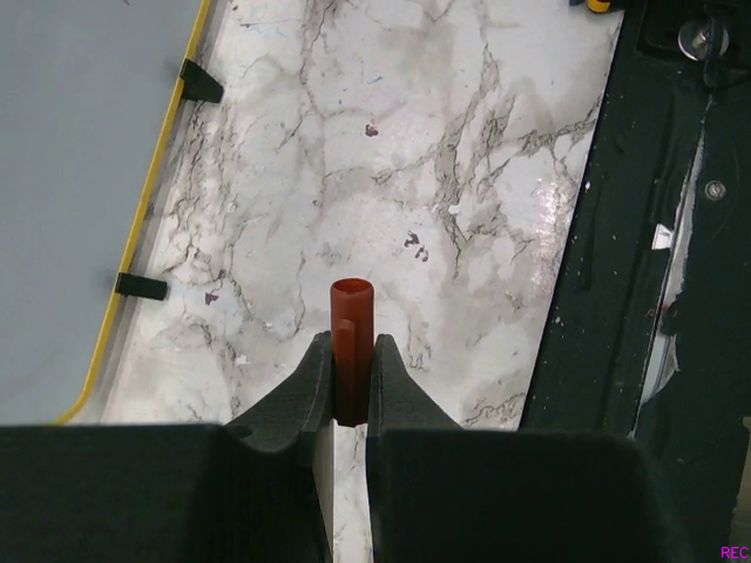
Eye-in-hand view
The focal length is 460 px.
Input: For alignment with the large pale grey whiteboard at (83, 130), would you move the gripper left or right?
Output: left
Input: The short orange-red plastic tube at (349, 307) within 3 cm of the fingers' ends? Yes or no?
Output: No
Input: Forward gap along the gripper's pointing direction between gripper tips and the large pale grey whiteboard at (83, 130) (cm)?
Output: 14.2
